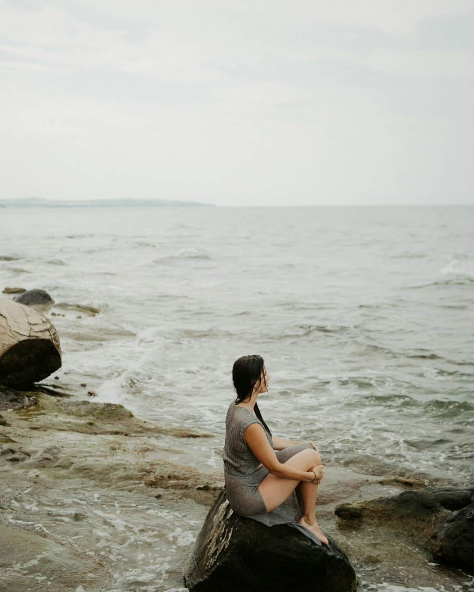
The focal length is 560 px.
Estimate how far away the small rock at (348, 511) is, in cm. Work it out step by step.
Edges: (334, 509), (361, 514)
Physical size ≈ 26.4 cm
Size in the image = √((361 - 334)² + (514 - 509)²) = 27 px
Distance = focal length · physical size / size in the image = 560 · 26.4 / 27 = 547.6 cm
